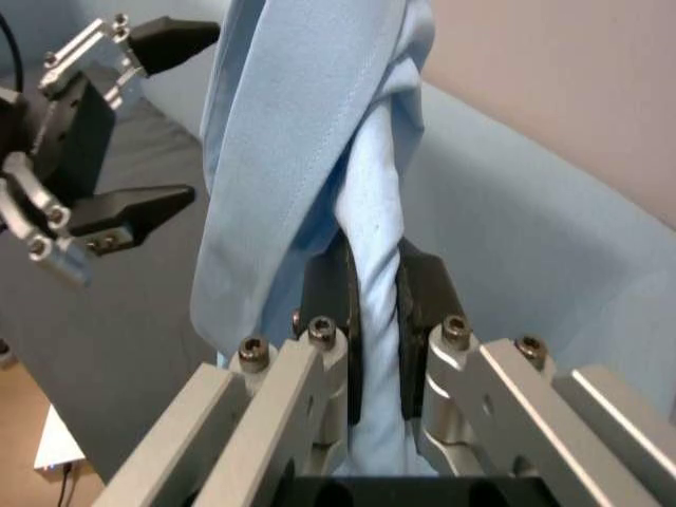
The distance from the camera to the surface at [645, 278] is 56.9 centimetres.
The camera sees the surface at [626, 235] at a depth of 57.4 centimetres.
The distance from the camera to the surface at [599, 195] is 58.7 centimetres.
